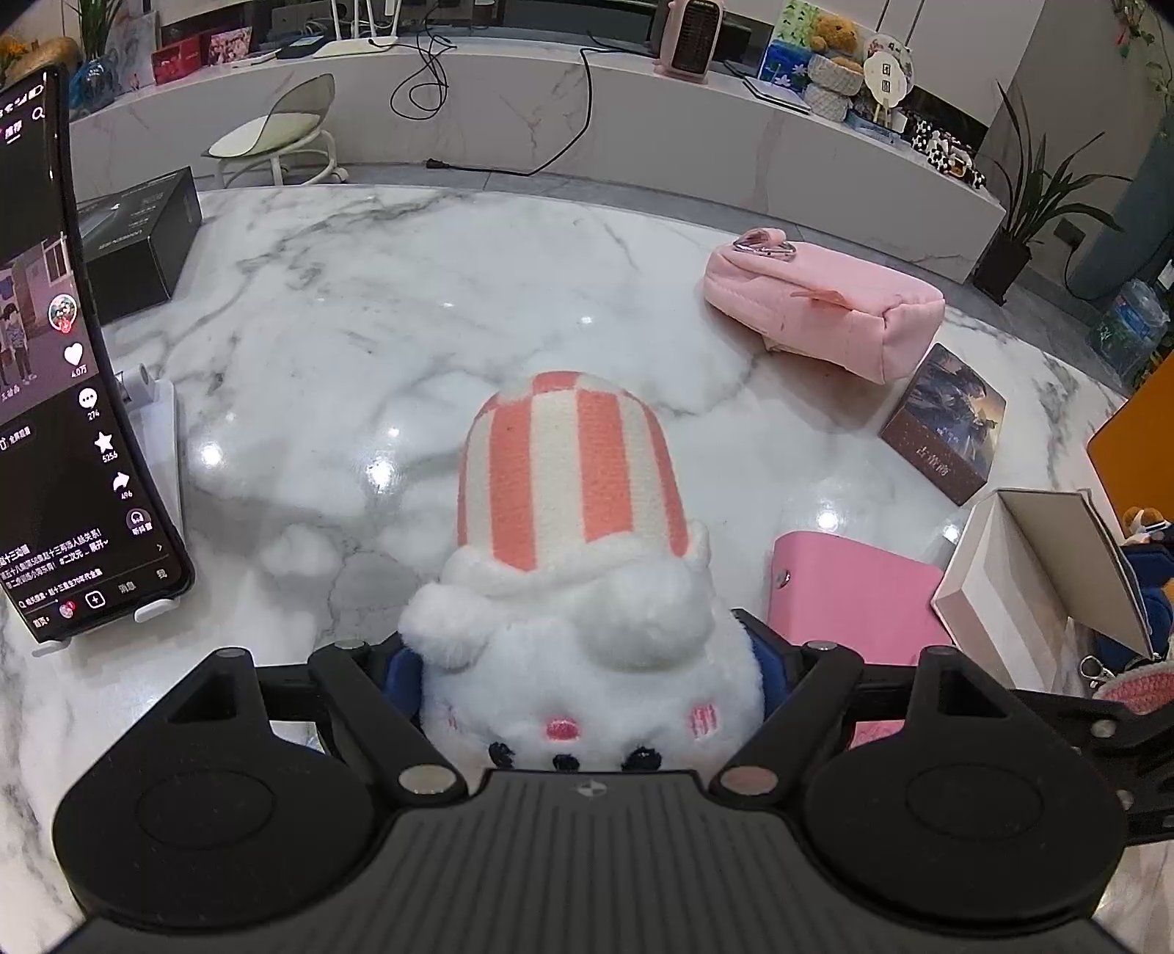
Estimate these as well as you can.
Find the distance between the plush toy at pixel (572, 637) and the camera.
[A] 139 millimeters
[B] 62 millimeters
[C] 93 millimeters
C
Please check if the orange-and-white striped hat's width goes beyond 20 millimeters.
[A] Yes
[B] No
A
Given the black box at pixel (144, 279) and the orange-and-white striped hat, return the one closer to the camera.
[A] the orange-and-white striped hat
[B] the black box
A
